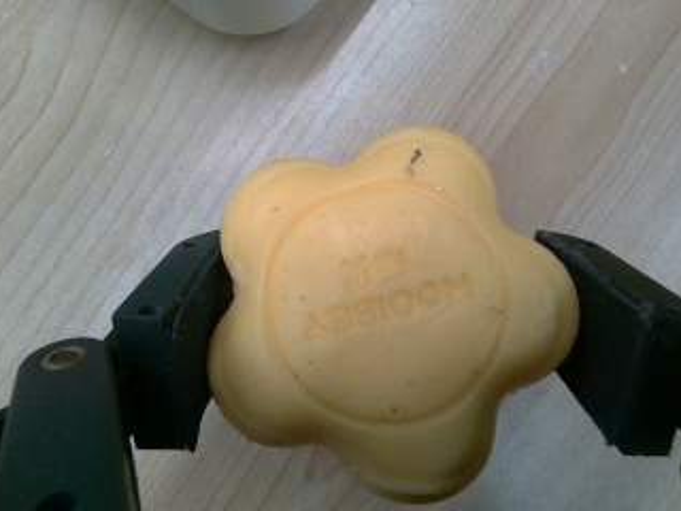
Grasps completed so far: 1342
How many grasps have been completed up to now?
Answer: 1342 grasps
Give me the range from the camera to the spot at (x=313, y=26). (in cm)
Answer: That's 11.8 centimetres.
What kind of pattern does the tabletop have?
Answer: It has a pale wood-grain pattern with long streaks.
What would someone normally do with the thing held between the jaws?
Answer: It is normally used with water for washing hands or the body.
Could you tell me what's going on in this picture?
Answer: A black gripper is holding a yellow, flower-shaped bar of soap above a light wooden surface, with part of a white object at the top edge.
distance the yellow soap seen at (x=392, y=320) and the spot at (x=630, y=73)
(in cm)
Answer: roughly 10.6 centimetres
Report the depth value at the yellow soap seen at (x=392, y=320). (in cm)
Answer: The camera is 5.8 centimetres from the yellow soap seen at (x=392, y=320).
